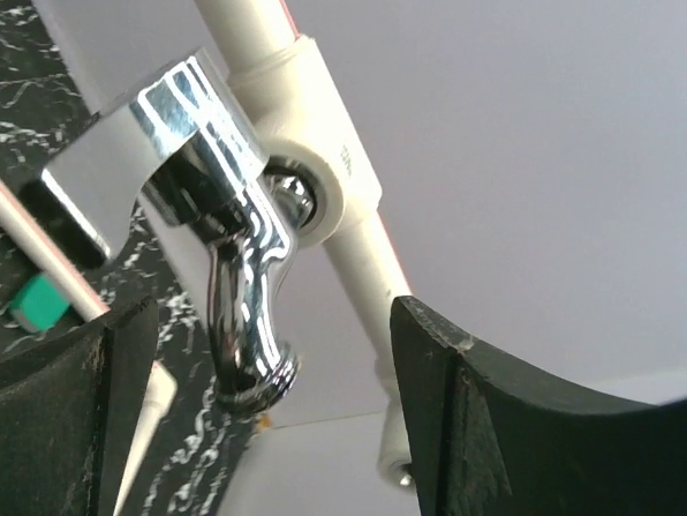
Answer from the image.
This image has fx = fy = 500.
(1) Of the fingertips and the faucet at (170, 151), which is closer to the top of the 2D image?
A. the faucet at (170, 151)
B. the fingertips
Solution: A
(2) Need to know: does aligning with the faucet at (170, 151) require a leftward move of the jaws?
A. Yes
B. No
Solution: A
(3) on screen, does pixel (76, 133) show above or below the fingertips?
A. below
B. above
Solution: B
